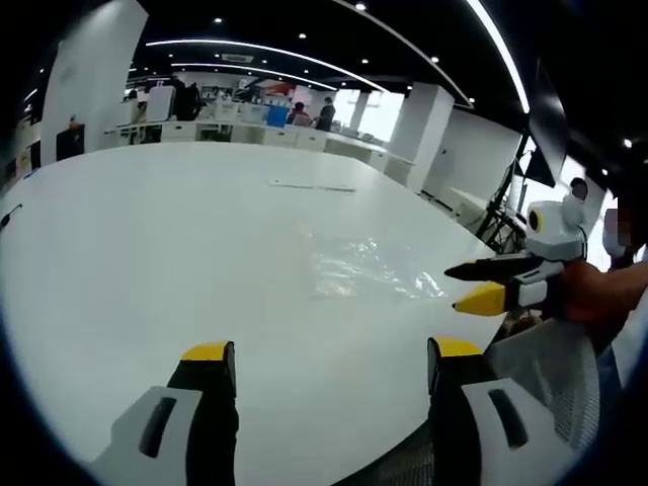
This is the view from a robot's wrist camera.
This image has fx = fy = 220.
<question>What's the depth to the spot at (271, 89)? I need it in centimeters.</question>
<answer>It's about 506.5 cm away.</answer>
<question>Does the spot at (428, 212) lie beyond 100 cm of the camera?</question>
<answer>No.</answer>
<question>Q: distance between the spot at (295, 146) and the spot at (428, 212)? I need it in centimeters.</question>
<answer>About 197.1 cm apart.</answer>
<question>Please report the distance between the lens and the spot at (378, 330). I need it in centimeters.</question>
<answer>Somewhere near 24.8 cm.</answer>
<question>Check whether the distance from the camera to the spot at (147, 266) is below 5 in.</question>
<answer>No.</answer>
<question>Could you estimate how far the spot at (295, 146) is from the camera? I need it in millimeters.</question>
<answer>The camera is 2277 mm from the spot at (295, 146).</answer>
